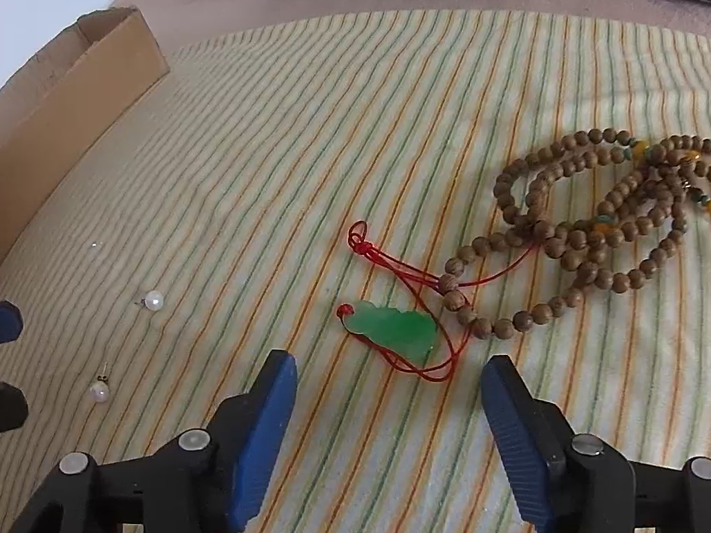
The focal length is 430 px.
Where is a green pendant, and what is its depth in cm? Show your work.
Position in the image: (408, 334)
Opposite edges: (355, 304), (433, 346)
Span in pixels = √((433 - 355)² + (346 - 304)²) = 89 px
Actual span ≈ 3.0 cm
Depth = focal length × actual span / span in pixels = 430 × 3.0 / 89 = 14.5 cm
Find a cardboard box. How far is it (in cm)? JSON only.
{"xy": [59, 103], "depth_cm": 22.1}
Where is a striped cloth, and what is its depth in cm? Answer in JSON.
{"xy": [392, 499], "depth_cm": 10.9}
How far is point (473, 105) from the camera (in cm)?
19.1
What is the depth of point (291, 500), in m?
0.112
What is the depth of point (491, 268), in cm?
14.3
